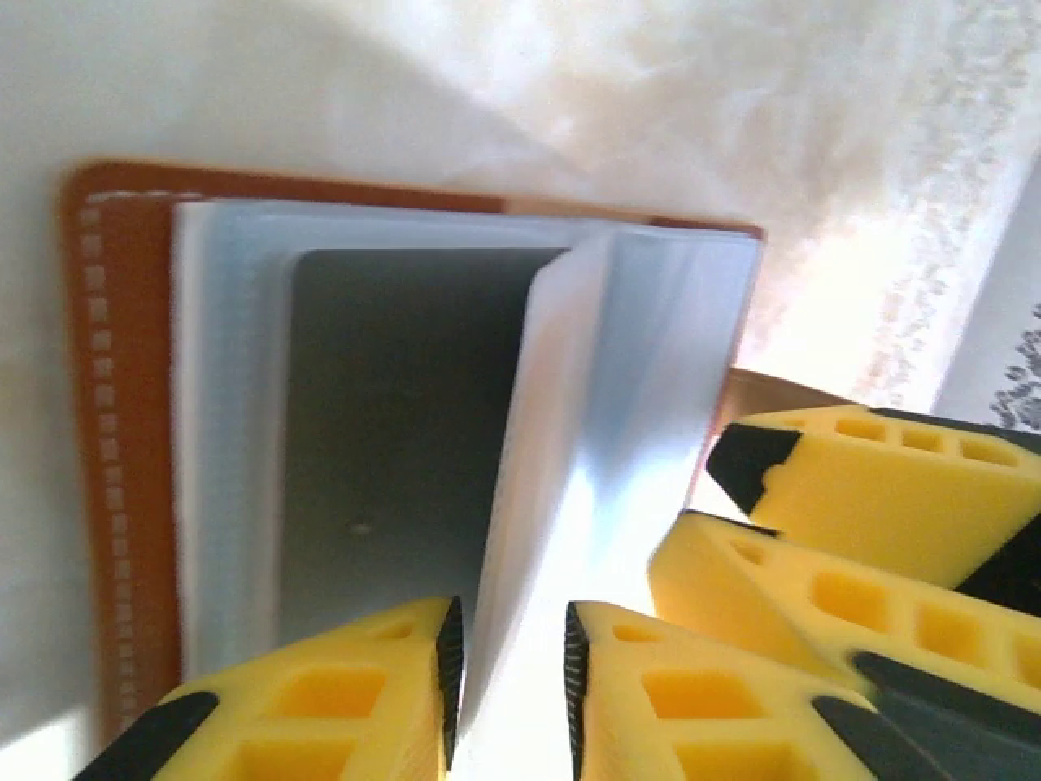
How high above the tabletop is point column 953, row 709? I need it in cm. 7.9cm
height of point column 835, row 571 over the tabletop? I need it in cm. 6.1cm
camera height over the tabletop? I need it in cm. 7.5cm
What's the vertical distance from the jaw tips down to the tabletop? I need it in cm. 3.0cm
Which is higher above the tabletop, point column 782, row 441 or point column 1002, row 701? Point column 1002, row 701
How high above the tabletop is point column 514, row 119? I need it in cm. 0.0cm
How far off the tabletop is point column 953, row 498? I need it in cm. 6.7cm
